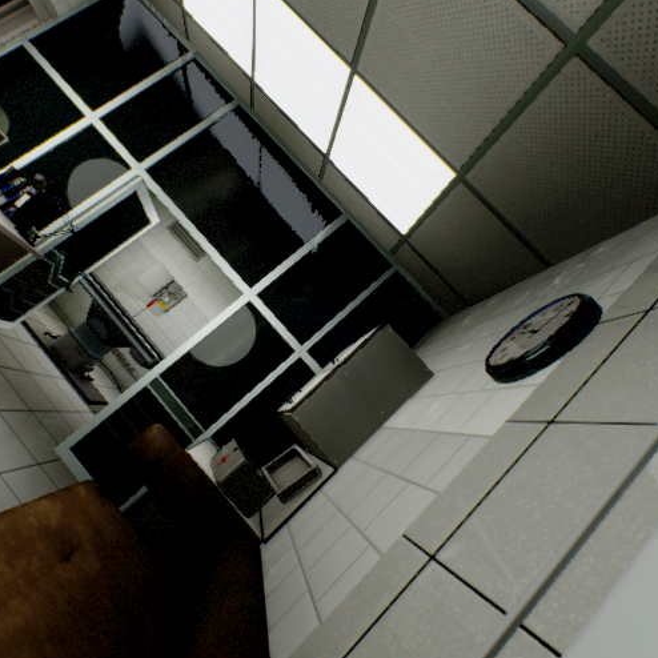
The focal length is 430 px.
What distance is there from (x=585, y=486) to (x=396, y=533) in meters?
0.60

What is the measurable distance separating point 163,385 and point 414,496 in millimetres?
2654

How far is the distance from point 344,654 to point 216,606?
53 centimetres

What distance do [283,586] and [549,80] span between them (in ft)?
8.00

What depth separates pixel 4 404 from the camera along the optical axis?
305 cm

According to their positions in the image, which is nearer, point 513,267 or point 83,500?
point 83,500

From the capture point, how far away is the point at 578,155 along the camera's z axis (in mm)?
2137

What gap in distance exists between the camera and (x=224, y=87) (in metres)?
4.14

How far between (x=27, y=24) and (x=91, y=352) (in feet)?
11.3

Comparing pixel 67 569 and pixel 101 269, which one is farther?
pixel 101 269

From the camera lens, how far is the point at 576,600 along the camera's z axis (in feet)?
2.40

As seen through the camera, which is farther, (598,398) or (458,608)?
(598,398)

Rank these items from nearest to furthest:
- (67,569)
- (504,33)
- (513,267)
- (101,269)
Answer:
(67,569)
(504,33)
(513,267)
(101,269)

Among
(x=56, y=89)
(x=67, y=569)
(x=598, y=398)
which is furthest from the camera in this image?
(x=56, y=89)

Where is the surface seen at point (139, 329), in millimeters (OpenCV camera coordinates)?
(-2400, 2, 5169)

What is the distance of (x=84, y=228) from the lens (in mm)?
3750

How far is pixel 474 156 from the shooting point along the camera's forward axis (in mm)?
2601

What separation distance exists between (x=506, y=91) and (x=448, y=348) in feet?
5.09

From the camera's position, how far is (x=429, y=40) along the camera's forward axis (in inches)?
89.1

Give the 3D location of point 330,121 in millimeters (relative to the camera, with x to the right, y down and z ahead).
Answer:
(5, -1657, 3360)

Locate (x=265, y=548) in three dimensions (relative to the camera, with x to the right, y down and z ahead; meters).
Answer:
(-0.34, 1.13, 2.22)

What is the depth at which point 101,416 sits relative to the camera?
3358mm

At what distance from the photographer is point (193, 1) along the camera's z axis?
3602mm
